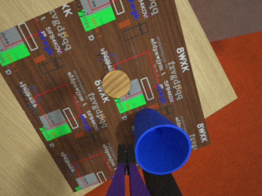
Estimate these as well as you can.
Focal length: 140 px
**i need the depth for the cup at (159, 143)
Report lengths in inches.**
10.2 in.

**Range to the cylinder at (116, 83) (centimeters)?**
24.2 cm.

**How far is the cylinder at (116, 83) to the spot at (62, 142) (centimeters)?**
17.6 cm.

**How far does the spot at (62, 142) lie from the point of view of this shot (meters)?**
0.288 m.

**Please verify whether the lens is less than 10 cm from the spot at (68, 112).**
Nope.

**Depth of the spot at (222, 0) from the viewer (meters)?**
0.588 m.

